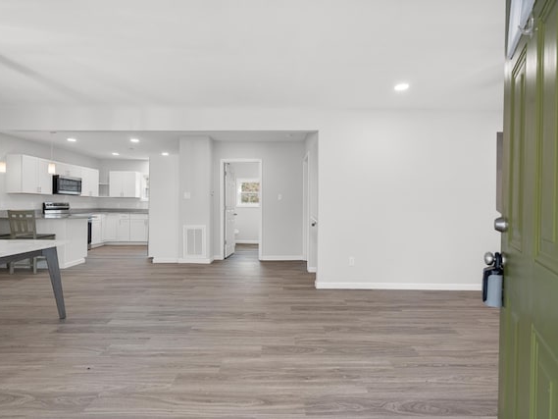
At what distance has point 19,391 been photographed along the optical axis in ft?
6.49

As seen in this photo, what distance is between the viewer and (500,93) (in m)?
3.76

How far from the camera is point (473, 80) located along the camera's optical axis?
3.44m

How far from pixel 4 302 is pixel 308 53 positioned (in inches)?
160

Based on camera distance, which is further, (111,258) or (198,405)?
(111,258)

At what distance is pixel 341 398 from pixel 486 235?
3499 millimetres

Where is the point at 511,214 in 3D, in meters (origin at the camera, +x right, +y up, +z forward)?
(0.76, -0.02, 1.11)

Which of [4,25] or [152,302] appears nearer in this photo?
[4,25]

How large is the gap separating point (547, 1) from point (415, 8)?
1.64m

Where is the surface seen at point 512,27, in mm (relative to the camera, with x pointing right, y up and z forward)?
(747, 581, 1093)

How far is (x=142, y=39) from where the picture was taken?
2.64 metres

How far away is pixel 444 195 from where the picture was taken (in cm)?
442

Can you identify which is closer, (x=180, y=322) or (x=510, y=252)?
(x=510, y=252)

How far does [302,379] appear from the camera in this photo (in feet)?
6.98

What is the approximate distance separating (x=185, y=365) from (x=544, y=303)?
212 centimetres

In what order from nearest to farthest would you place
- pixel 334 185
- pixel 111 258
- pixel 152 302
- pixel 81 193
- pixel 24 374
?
pixel 24 374 → pixel 152 302 → pixel 334 185 → pixel 111 258 → pixel 81 193

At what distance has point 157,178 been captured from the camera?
629cm

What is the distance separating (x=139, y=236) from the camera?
872 centimetres

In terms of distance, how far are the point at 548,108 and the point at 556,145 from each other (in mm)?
109

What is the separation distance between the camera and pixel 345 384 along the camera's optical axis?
208 centimetres

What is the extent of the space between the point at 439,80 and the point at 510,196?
2795 millimetres

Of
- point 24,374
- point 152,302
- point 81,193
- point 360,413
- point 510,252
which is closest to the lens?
point 510,252

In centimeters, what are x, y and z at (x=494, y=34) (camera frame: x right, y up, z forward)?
(162, 131, 256)
